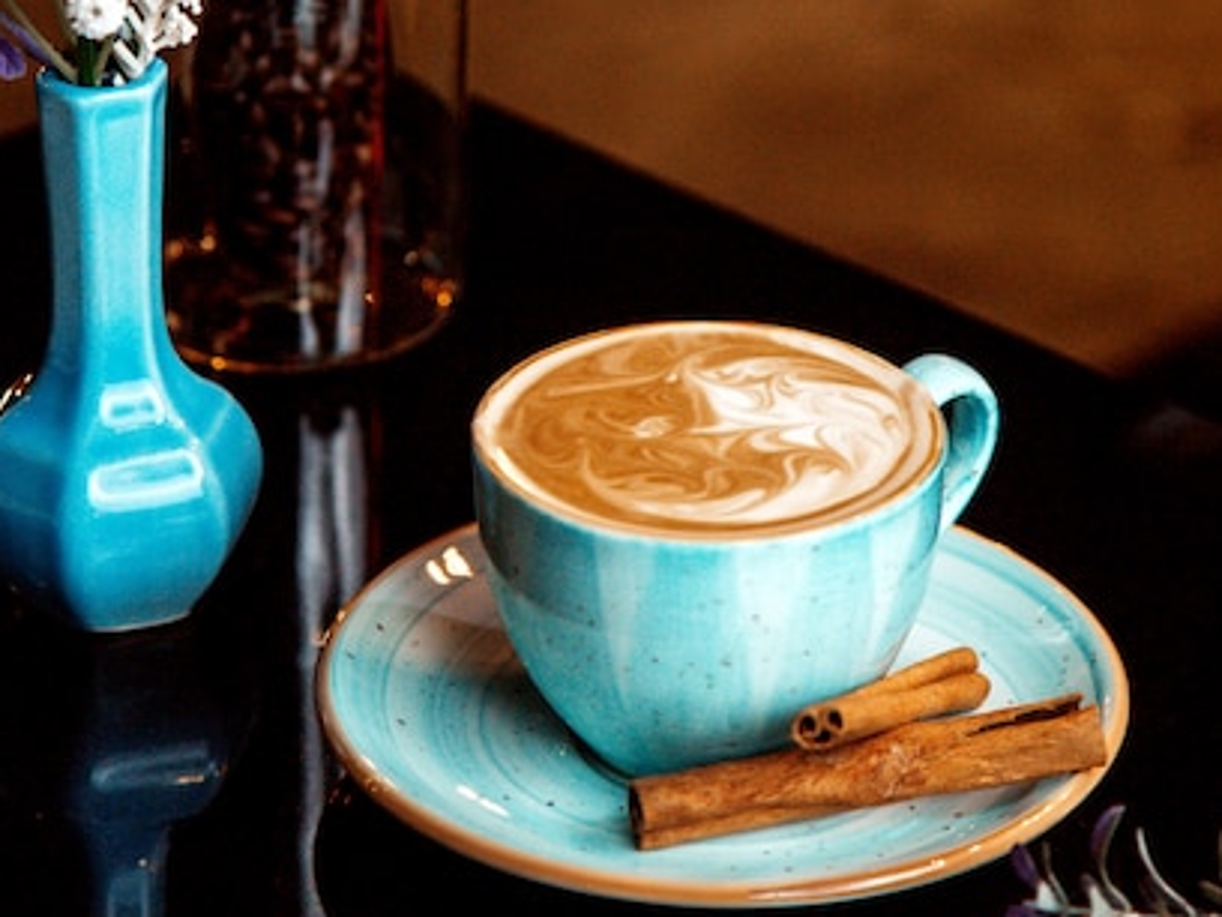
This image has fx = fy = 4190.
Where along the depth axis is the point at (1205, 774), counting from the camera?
839 millimeters
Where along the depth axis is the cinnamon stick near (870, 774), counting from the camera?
791 millimeters
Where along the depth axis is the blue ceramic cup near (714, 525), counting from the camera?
787 millimeters
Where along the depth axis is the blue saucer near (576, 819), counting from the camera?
793 millimeters
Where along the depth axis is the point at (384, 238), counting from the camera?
1036 millimeters
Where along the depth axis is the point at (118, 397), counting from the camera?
872 millimeters
